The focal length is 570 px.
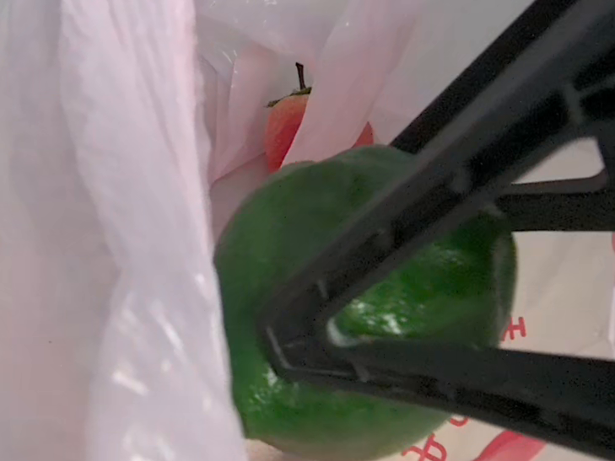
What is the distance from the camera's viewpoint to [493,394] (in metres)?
0.084

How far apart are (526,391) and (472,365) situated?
0.012m

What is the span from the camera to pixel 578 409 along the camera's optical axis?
87 mm

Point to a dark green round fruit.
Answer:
(311, 419)

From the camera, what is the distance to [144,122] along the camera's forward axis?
0.229 feet

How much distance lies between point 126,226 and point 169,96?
0.018 m

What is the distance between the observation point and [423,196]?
0.090m

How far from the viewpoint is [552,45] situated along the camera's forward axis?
78 mm

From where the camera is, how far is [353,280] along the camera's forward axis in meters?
0.085

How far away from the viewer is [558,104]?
80mm

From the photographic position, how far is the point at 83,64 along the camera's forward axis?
71 mm

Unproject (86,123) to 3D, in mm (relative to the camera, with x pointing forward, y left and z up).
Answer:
(68, 28, 12)

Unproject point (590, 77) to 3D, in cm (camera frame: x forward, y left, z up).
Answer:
(7.9, -3.2, 1.6)
